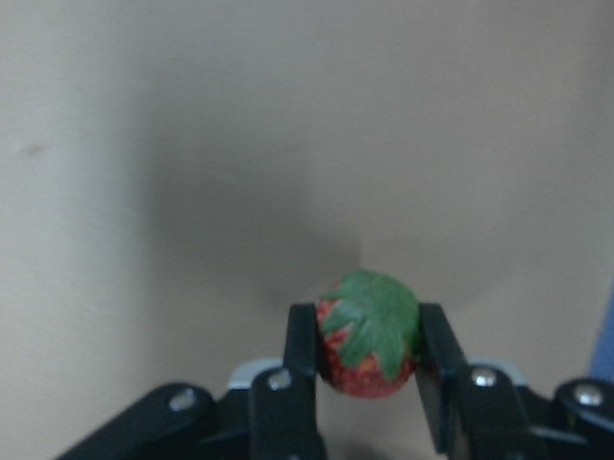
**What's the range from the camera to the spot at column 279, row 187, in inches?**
roughly 6.1in

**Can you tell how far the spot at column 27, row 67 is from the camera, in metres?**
roughly 0.151m

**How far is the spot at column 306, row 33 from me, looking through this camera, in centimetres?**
roughly 14.0cm

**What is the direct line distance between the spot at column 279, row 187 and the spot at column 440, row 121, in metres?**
roughly 0.048m

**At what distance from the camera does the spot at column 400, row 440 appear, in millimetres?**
roughly 180mm

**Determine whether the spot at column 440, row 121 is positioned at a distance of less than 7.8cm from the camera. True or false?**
false

